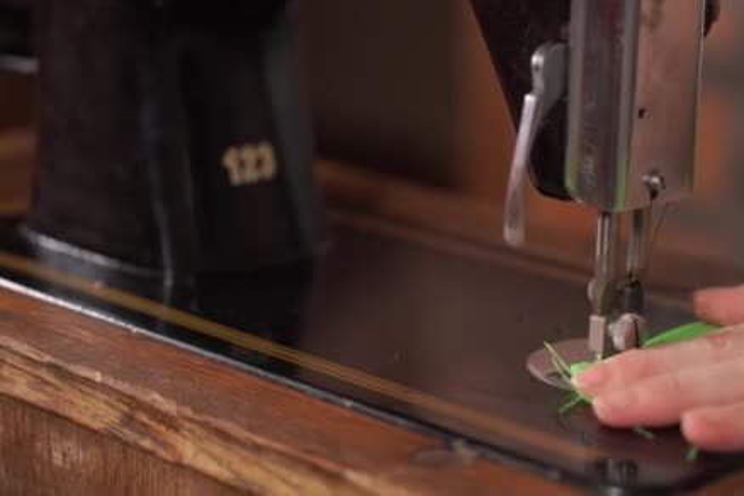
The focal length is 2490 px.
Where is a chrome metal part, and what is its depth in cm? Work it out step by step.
Pixel: (530, 126)
Edges: (507, 242), (554, 43)
Size in pixels = √((554 − 507)² + (242 − 43)²) = 204 px
Actual size ≈ 5.2 cm
Depth = focal length × actual size ÷ size in pixels = 2490 × 5.2 ÷ 204 = 63.5 cm
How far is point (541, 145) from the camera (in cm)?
64.9
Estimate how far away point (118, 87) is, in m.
0.776
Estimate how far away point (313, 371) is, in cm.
65.8
